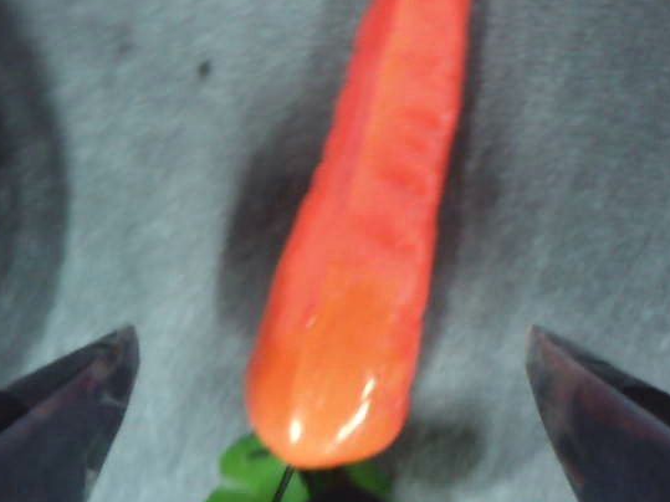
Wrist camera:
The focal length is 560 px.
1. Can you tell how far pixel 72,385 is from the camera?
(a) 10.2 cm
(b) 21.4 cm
a
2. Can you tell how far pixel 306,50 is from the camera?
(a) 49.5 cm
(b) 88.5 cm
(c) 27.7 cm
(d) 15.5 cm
d
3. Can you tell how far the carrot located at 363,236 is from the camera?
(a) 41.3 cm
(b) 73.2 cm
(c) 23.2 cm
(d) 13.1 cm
d
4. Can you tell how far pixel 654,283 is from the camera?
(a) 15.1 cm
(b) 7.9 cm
a
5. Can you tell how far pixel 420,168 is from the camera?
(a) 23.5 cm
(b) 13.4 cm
b
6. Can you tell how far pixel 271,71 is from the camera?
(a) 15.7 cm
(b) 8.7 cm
a
